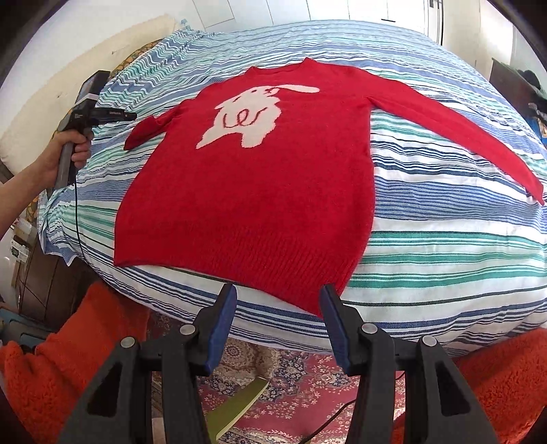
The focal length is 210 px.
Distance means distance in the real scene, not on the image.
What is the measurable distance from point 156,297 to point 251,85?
413mm

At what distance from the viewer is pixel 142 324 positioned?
34.5 cm

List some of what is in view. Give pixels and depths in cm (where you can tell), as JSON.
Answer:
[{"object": "striped bed", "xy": [444, 246], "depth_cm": 13.2}, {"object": "dresser", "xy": [513, 85]}, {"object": "sleeve", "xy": [144, 132], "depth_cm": 35.1}, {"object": "dark cabinet", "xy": [41, 280]}, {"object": "orange fleece", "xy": [68, 376]}, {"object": "red sweater", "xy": [256, 191], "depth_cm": 19.9}]

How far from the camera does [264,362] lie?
21.09 inches

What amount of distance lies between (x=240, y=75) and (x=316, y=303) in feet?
1.705

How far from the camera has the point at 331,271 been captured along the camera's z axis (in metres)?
0.146

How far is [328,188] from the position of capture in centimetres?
18.2

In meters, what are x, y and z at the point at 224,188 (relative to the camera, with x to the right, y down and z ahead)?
(-0.054, -0.047, 0.212)

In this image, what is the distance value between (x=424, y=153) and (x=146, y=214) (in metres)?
0.349

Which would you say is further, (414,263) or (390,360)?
(414,263)

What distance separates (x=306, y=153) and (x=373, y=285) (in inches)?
5.81

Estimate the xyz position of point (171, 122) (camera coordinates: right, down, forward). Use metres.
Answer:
(-0.215, -0.231, 0.349)

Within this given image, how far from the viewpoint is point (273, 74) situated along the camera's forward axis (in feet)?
1.183

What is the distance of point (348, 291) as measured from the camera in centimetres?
14.1

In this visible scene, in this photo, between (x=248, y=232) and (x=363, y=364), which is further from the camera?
(x=248, y=232)

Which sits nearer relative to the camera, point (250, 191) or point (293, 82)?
point (250, 191)

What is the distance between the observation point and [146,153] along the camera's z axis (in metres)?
0.322

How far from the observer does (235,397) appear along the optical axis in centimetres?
35.7
